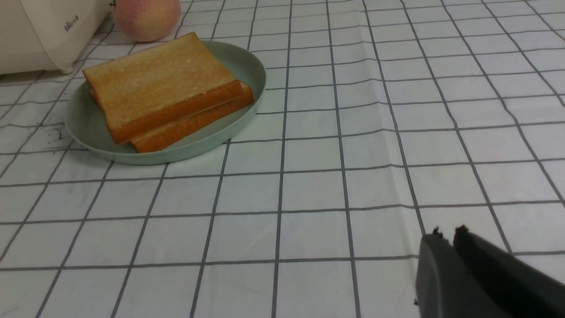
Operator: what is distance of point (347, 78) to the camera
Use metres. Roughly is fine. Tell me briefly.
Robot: The range from the camera to point (347, 78) is 0.39 m.
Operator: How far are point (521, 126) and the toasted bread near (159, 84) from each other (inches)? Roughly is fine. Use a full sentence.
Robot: distance from point (521, 126) to the toasted bread near (159, 84) is roughly 12 in
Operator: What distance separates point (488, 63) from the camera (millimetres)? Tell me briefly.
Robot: Point (488, 63) sits 379 mm from the camera.
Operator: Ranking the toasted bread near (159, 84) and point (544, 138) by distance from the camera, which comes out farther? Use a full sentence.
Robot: Out of the toasted bread near (159, 84) and point (544, 138), the one further from the camera is the toasted bread near (159, 84).
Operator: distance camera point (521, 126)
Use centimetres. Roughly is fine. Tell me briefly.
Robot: The distance between the lens and point (521, 126) is 31 cm.
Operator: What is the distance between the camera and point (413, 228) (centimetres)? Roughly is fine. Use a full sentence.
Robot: The estimated depth of point (413, 228) from the camera is 26 cm.
